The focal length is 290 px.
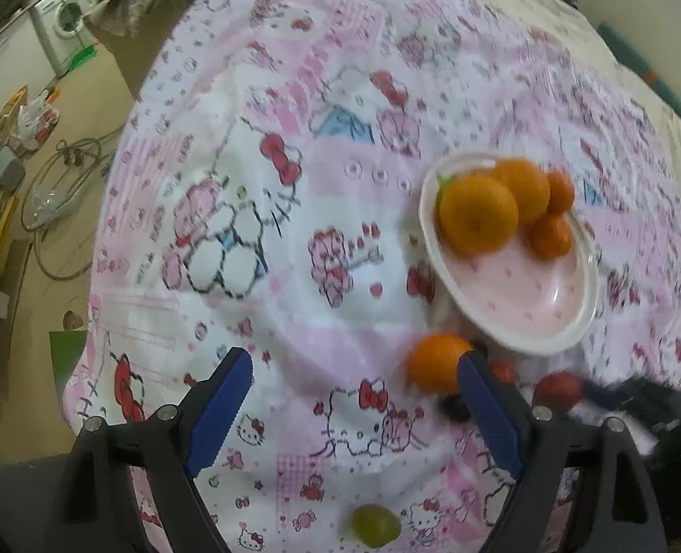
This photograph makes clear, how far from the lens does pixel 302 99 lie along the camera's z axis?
235mm

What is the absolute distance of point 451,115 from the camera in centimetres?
25.7

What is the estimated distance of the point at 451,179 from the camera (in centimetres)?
23.0

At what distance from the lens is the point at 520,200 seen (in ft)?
0.673

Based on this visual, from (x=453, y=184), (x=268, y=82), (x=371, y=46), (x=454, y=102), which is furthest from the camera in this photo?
(x=371, y=46)

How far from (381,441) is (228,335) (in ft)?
0.388

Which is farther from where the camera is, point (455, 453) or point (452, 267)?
point (452, 267)

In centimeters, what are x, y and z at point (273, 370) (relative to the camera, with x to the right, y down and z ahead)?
(-4.0, 5.6, 16.7)

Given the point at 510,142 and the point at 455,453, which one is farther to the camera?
the point at 510,142

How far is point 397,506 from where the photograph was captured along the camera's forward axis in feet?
0.492

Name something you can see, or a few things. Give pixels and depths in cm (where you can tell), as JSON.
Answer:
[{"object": "loose orange", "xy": [434, 363], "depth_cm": 16.2}, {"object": "green fruit", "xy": [375, 525]}, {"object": "washing machine", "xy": [66, 16]}]

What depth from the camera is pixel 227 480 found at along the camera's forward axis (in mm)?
134

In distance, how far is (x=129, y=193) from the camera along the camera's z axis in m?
0.213

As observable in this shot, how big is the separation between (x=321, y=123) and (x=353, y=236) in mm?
113

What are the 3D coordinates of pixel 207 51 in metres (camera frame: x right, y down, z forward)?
(-0.156, -0.256, 0.233)

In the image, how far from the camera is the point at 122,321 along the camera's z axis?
167 mm

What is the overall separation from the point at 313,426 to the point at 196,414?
10.8cm

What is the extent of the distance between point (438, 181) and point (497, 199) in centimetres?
5.6
